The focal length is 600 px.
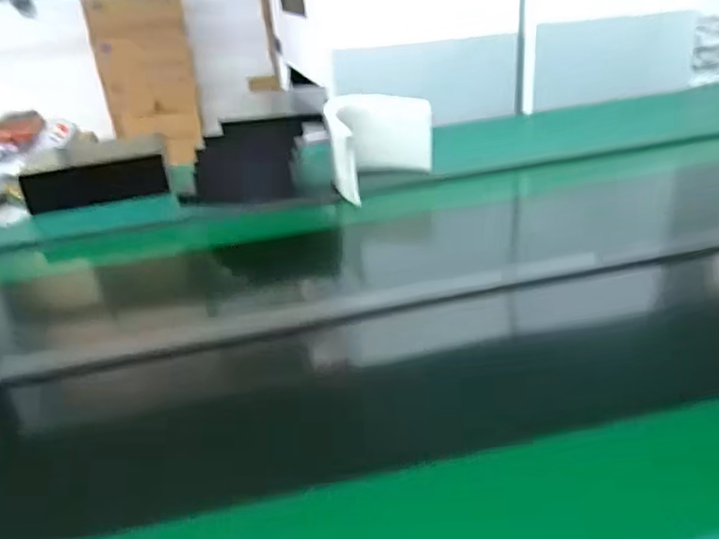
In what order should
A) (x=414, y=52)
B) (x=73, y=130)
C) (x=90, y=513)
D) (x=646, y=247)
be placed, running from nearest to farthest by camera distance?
(x=90, y=513) < (x=414, y=52) < (x=646, y=247) < (x=73, y=130)

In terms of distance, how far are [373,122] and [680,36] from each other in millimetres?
847

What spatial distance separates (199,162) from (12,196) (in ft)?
1.414

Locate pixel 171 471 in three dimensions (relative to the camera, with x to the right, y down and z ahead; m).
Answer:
(-0.342, 0.366, 1.090)

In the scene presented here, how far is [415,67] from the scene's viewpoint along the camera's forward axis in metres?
1.452

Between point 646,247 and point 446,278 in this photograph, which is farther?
point 646,247

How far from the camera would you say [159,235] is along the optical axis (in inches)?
45.72

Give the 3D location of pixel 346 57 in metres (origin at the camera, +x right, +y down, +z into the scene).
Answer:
(-0.031, -0.497, 1.416)

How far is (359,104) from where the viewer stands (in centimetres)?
112.7

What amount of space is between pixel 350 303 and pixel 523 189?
2.157 feet

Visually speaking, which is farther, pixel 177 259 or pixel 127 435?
pixel 177 259

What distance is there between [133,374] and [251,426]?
240mm

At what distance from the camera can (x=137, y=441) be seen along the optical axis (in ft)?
3.521

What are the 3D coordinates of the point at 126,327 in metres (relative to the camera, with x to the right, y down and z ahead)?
(-0.476, 0.120, 1.226)

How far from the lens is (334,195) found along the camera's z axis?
1159mm

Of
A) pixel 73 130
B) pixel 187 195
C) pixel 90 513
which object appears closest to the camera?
pixel 90 513

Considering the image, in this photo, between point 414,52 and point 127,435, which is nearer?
point 127,435

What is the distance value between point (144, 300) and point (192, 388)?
23.1 cm

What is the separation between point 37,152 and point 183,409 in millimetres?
1036

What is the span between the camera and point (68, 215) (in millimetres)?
1176

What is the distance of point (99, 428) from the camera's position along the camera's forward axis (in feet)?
3.430

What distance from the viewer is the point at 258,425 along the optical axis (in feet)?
3.785

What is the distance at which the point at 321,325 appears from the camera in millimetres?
1187
